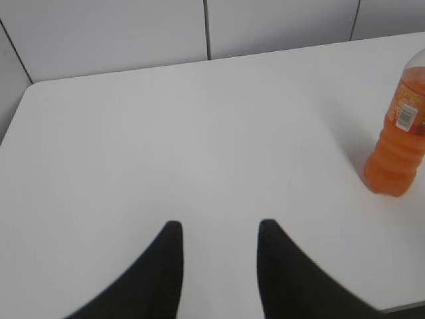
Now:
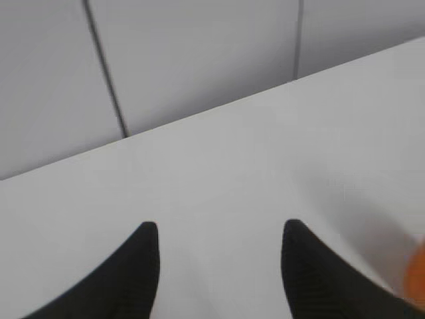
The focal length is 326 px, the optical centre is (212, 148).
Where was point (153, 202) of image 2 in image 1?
[220, 104]
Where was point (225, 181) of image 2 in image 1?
[268, 101]
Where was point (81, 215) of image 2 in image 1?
[175, 103]
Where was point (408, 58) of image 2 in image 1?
out of view
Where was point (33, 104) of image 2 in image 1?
[153, 27]
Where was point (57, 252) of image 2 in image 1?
[162, 118]
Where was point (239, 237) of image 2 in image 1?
[268, 131]
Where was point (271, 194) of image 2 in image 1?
[295, 113]
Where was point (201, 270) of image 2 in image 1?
[242, 141]
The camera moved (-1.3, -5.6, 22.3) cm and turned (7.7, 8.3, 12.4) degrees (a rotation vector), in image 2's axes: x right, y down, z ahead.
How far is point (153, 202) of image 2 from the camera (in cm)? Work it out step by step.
In image 1: (220, 104)
Lens distortion: small
Corrected for the turn = (220, 104) rotated by (-7.7, -8.3, -12.4) degrees = (168, 152)
Shift in y = 152 - 202 = -50 px
Pixels from centre = 152 - 148 = 4 px
Depth = (focal length * move down - pixels from centre * move ahead) / shift = (326 * (-5.6) - 4 * 22.3) / (-50) = (-1825.6 - 89.2) / (-50) = -1914.8 / (-50) = 38.3 cm
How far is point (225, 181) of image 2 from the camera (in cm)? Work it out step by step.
In image 1: (268, 101)
Lens distortion: small
Corrected for the turn = (268, 101) rotated by (-7.7, -8.3, -12.4) degrees = (214, 140)
Shift in y = 140 - 181 = -41 px
Pixels from centre = 140 - 148 = -8 px
Depth = (focal length * move down - pixels from centre * move ahead) / shift = (326 * (-5.6) - (-8) * 22.3) / (-41) = (-1825.6 - (-178.4)) / (-41) = -1647.2 / (-41) = 40.2 cm
